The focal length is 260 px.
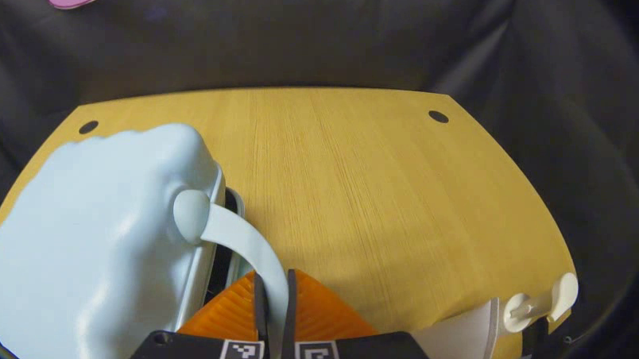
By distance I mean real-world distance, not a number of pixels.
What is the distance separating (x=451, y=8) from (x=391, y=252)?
2.146 feet

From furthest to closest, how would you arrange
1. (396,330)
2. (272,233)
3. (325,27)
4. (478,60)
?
(478,60), (325,27), (272,233), (396,330)

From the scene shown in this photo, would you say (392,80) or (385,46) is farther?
(392,80)

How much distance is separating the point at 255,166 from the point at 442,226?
1.014ft

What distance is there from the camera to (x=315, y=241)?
0.312 metres

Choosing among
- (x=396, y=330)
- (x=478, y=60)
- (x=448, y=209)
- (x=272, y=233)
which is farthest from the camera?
(x=478, y=60)

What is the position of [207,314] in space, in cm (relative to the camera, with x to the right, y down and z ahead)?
(-4.5, 6.7, 8.7)

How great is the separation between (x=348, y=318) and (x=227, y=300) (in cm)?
5.6

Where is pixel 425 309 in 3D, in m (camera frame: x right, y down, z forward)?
(0.138, 0.181, 0.258)

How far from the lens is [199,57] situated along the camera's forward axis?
0.462 metres

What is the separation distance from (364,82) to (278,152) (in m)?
0.364

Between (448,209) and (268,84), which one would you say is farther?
(268,84)

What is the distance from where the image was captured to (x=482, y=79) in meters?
0.589

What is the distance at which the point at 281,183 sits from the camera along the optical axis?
0.373 meters

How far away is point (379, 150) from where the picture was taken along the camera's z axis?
0.452 meters

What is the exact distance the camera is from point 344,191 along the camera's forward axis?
0.376 meters

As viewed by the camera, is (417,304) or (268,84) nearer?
(417,304)

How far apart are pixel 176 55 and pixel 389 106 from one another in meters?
0.514

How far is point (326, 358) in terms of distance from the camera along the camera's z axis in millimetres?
62

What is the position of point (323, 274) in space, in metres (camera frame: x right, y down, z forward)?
(0.007, 0.127, 0.281)

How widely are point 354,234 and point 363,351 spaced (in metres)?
0.263

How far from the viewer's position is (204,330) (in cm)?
7.6

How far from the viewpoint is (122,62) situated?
1.313ft
